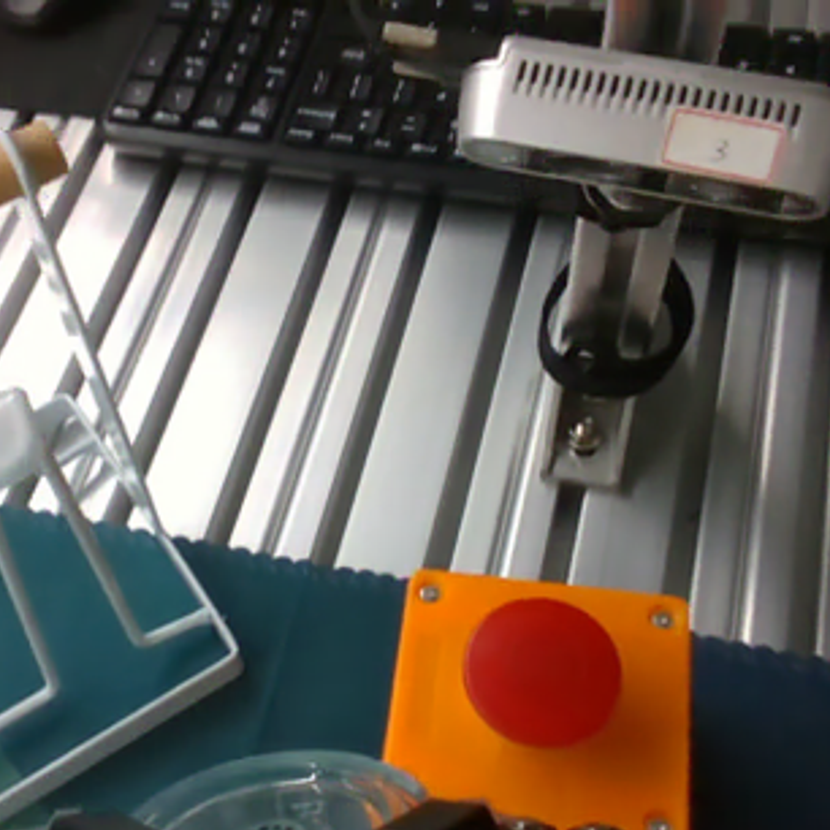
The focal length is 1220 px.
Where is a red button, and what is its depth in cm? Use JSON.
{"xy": [541, 652], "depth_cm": 31.4}
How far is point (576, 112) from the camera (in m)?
0.279
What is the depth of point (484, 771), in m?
0.321
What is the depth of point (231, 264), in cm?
51.6
